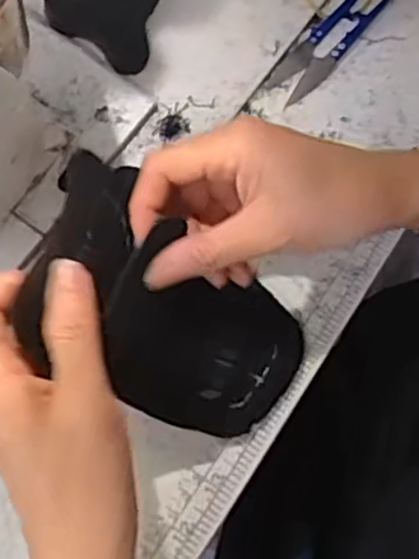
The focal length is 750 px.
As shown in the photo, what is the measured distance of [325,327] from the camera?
400 millimetres

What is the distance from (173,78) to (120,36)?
4.0 cm

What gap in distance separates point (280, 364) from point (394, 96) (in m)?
0.18

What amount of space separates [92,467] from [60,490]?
0.044 feet

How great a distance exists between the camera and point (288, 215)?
0.32 m

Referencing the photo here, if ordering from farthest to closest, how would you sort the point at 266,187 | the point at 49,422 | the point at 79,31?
1. the point at 79,31
2. the point at 266,187
3. the point at 49,422

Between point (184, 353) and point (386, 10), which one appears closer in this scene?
point (184, 353)

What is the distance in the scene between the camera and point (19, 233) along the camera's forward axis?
1.280 ft

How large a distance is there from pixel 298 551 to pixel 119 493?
0.23m

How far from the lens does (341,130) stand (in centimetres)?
43.1

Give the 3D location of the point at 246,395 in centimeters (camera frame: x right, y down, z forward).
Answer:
(1.8, 5.6, 38.0)

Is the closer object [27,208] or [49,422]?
[49,422]

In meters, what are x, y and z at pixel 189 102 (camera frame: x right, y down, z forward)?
(-0.012, -0.104, 0.426)

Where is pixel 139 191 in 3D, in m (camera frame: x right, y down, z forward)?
(-0.031, -0.040, 0.328)

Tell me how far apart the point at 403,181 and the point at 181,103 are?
0.15 metres

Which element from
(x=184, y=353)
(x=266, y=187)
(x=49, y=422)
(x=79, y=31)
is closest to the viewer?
(x=49, y=422)

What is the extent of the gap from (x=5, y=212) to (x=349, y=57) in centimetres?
22.3

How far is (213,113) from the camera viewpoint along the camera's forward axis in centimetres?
42.7

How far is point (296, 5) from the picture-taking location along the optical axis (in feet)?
1.47

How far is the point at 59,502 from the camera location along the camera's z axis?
0.28 metres

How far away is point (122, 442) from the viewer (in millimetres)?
285

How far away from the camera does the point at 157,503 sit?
37.4cm

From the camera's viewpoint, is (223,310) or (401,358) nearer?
(223,310)
